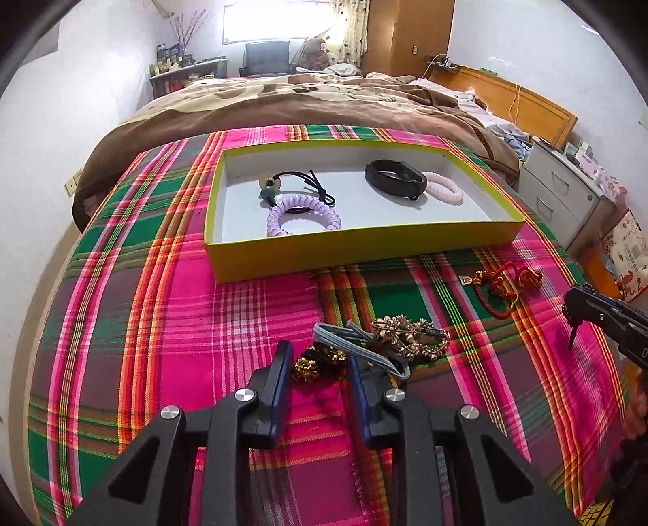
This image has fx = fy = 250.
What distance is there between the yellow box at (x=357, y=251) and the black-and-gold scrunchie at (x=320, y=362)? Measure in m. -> 0.073 meters
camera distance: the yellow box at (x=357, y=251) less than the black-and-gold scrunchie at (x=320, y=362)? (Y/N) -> N
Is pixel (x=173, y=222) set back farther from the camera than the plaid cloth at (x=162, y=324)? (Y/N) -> Y
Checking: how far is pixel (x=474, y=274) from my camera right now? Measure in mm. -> 173 millimeters
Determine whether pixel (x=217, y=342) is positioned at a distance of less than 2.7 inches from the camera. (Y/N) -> N
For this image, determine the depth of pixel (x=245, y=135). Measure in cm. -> 31.7 centimeters
